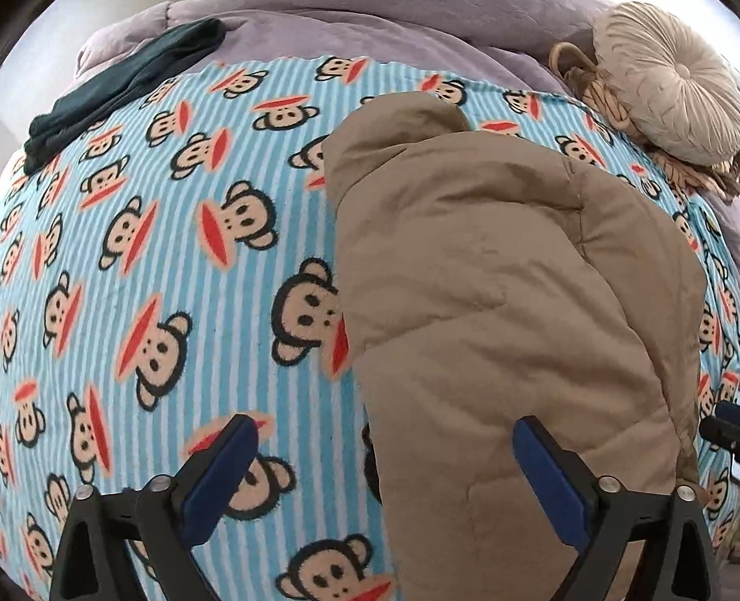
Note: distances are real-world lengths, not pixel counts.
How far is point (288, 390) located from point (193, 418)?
77mm

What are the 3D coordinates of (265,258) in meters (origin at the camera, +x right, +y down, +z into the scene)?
(-0.083, -0.034, 0.238)

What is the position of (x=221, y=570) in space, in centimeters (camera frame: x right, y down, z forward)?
(-11.4, 19.4, 14.4)

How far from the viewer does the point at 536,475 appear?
7.9 centimetres

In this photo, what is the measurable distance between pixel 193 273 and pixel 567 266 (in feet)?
0.841

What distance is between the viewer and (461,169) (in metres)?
0.138

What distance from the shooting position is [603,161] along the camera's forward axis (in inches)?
13.15

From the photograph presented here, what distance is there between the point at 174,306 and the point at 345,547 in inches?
8.78

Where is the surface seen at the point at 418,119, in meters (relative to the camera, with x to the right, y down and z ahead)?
(0.029, -0.113, 0.170)

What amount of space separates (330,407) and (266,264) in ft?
0.391

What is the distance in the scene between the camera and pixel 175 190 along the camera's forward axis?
25.4 centimetres

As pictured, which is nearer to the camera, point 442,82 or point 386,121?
point 386,121

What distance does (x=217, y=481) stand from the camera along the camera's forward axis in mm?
72

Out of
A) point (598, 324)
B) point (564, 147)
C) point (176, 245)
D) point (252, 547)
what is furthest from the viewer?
point (564, 147)

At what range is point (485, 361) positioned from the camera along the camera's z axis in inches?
4.58

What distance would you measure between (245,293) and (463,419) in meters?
0.181

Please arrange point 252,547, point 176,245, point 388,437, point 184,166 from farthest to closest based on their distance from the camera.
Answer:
point 184,166 > point 176,245 > point 252,547 > point 388,437

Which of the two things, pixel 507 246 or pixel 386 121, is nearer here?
pixel 507 246

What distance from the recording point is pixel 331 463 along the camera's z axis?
0.189m

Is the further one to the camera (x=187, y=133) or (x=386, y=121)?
(x=187, y=133)

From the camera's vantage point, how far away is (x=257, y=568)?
15.0 centimetres

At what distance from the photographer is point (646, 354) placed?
0.102m

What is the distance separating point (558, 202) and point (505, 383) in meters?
0.098
